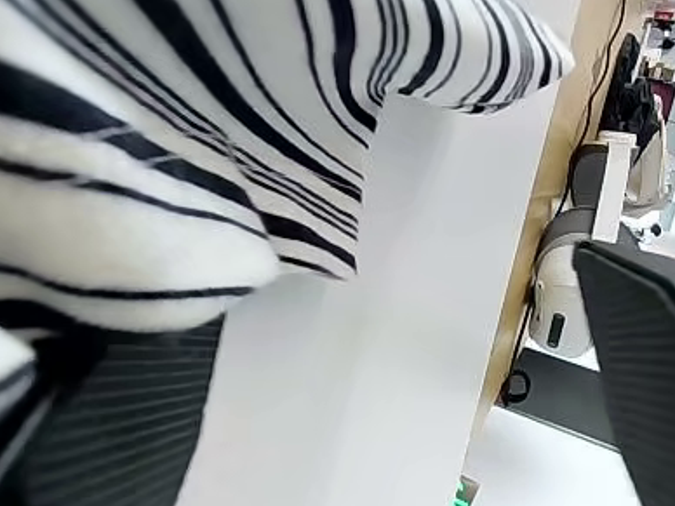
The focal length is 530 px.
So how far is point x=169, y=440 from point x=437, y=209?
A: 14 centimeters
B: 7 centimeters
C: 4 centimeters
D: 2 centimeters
A: 14 centimeters
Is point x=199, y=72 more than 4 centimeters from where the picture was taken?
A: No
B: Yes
B: Yes
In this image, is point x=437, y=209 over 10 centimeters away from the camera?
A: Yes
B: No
A: Yes
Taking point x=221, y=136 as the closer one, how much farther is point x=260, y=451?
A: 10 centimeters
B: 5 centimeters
B: 5 centimeters
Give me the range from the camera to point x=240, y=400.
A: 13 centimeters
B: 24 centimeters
A: 13 centimeters
